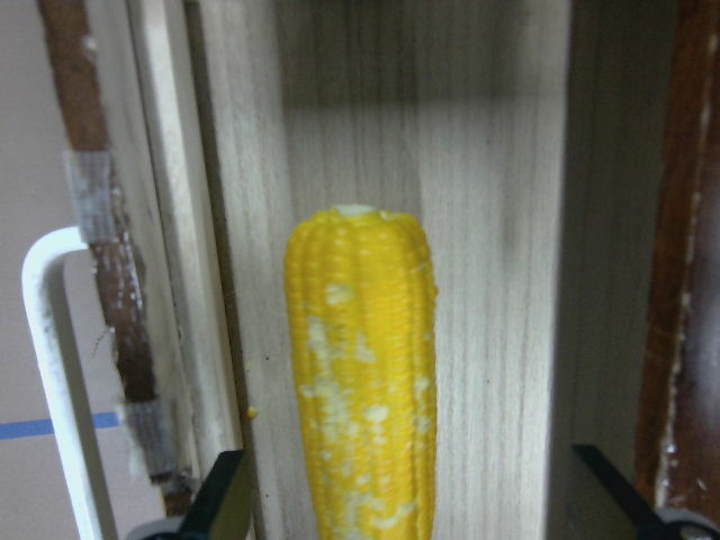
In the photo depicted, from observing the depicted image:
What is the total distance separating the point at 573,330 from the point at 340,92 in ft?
0.44

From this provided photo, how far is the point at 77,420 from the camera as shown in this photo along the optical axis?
0.550 ft

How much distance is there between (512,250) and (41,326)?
0.546 feet

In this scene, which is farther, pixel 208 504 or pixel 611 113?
pixel 611 113

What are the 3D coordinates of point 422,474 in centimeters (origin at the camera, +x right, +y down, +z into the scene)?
(2.0, 7.6, 19.6)

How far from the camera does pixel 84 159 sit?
11.2cm

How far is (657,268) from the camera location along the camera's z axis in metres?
0.14

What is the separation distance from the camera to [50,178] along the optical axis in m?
0.29

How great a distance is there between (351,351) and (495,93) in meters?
0.11

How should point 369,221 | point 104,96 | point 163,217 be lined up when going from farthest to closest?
point 369,221
point 163,217
point 104,96

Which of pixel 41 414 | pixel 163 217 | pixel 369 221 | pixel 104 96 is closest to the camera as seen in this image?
pixel 104 96

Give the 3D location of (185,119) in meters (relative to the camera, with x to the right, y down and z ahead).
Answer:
(-0.055, -0.044, 0.157)

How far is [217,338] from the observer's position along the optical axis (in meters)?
0.18

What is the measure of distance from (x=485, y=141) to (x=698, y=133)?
8.8 centimetres

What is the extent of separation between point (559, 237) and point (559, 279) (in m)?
0.02

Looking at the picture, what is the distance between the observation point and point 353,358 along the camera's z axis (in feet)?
0.57

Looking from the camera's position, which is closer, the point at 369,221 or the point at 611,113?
the point at 369,221

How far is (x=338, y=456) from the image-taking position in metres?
0.18

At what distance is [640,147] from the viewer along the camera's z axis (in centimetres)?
20.0

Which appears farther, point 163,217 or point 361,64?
point 361,64

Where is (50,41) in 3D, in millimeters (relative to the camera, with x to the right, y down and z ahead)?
(-64, -46, 105)

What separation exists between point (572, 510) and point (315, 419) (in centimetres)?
8.7

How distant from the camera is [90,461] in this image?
17.6 centimetres
